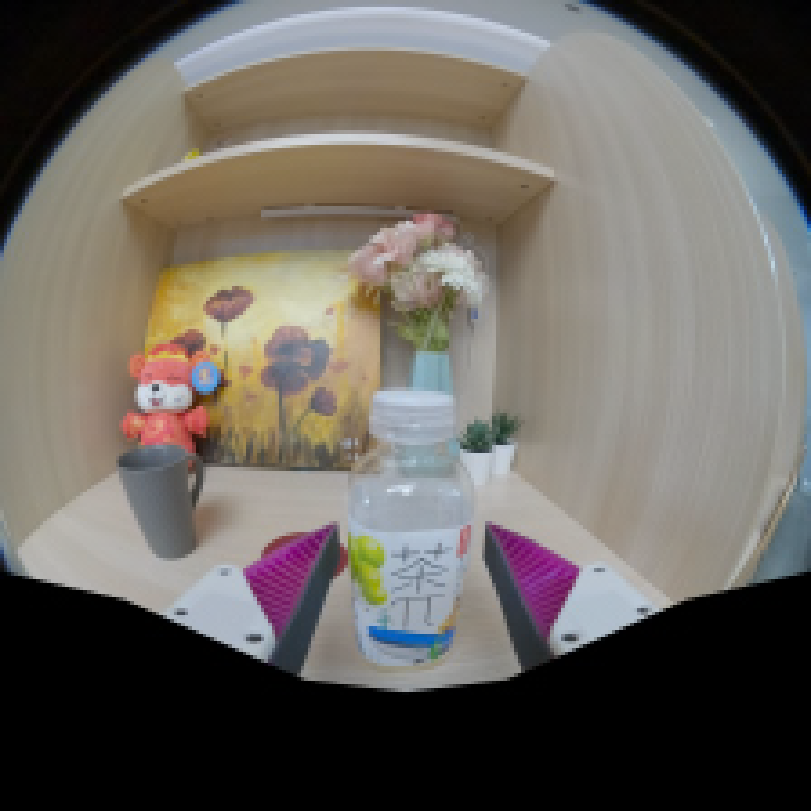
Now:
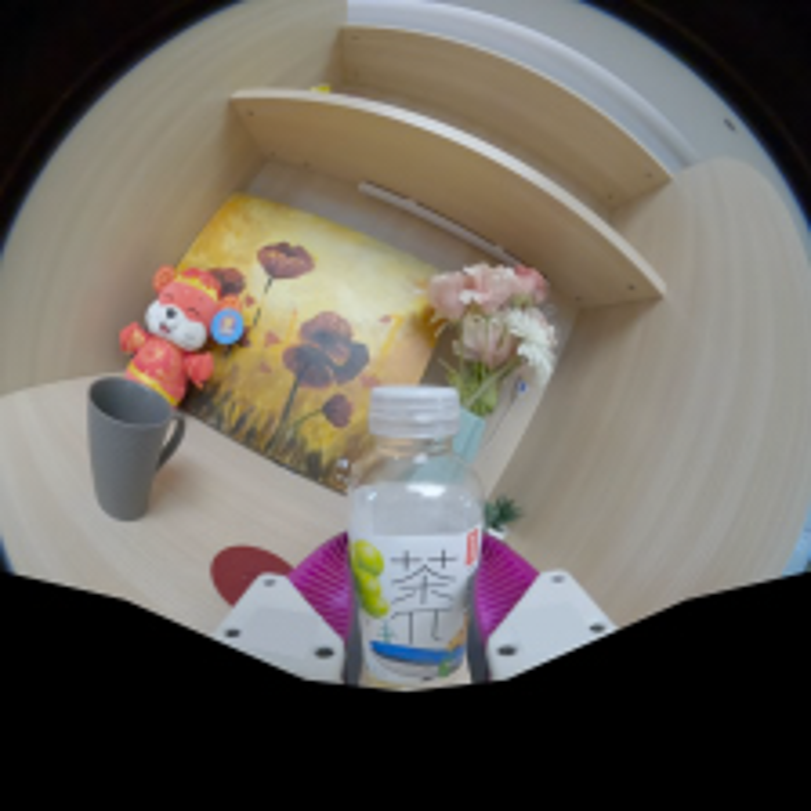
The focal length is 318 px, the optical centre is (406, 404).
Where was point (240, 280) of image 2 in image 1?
[200, 336]
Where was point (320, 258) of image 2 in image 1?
[256, 288]
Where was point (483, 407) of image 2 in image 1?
[439, 343]
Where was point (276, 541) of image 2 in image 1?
[311, 523]
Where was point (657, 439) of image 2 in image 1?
[597, 301]
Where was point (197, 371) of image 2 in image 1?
[196, 423]
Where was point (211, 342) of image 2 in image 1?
[197, 395]
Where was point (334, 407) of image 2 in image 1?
[320, 400]
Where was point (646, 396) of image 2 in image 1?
[573, 270]
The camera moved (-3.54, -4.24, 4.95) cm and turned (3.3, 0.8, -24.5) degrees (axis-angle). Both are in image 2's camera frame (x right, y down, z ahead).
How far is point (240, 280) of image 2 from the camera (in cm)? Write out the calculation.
Same point in image 1: (200, 336)
Lens distortion: too large to triangulate
Estimated depth ≈ 44.7 cm
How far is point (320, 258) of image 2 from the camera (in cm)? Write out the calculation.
Same point in image 1: (256, 288)
Lens distortion: too large to triangulate
Estimated depth ≈ 47.2 cm
